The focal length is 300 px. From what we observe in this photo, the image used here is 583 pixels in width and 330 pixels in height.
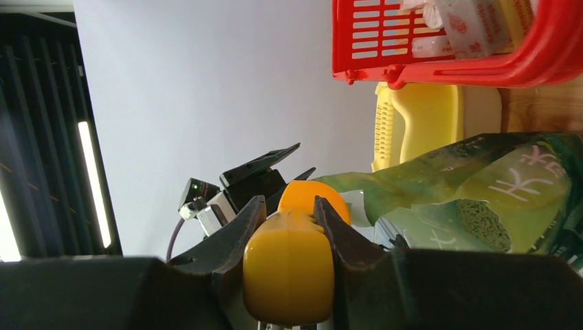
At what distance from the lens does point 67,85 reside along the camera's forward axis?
2.340 m

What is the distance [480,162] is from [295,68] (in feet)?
2.359

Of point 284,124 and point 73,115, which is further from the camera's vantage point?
point 73,115

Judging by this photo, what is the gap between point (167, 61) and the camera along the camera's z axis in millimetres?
906

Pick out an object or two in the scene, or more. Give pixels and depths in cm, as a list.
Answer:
- handle (289, 275): 7.9 cm

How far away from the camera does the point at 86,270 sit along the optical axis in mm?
37

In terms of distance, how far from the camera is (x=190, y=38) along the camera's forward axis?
2.919 feet

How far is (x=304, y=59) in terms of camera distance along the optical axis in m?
0.912

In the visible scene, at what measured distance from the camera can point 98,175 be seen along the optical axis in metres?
2.596

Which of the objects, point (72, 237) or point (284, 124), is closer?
point (284, 124)

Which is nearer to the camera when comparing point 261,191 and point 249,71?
point 261,191

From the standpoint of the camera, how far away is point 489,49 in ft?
1.065

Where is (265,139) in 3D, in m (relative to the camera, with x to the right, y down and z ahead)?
(-0.078, -0.080, 0.980)

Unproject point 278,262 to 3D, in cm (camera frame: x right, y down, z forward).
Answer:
(-0.3, 2.7, 8.0)

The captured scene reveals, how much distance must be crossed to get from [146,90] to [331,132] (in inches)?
23.89

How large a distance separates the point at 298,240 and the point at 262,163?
373 mm

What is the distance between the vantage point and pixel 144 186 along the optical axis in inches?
40.02
